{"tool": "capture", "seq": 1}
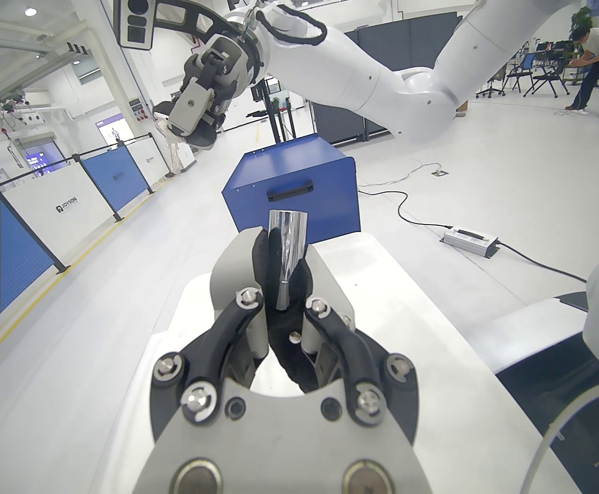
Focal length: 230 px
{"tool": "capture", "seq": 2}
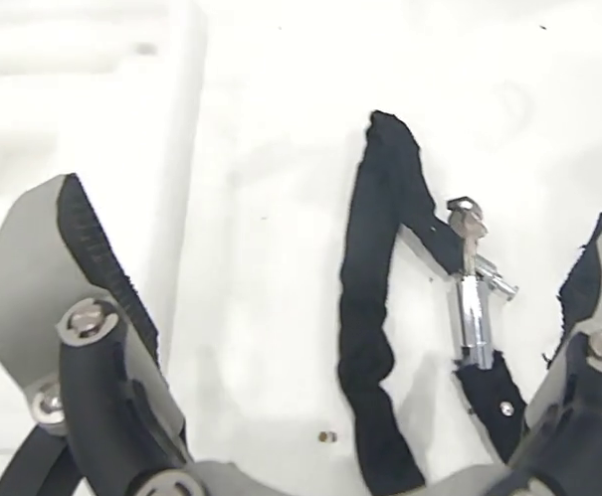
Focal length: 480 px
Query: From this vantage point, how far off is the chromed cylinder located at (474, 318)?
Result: 0.3m
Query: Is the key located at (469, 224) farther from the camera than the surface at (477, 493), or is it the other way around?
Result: The key located at (469, 224)
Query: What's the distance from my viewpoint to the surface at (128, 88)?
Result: 0.3m
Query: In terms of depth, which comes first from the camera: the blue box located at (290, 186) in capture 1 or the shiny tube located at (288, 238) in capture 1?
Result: The shiny tube
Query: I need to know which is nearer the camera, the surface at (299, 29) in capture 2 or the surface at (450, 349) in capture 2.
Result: The surface at (450, 349) in capture 2
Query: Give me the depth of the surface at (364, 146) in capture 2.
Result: 0.3m
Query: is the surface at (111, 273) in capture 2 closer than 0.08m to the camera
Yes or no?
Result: No
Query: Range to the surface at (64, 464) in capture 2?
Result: 0.1m
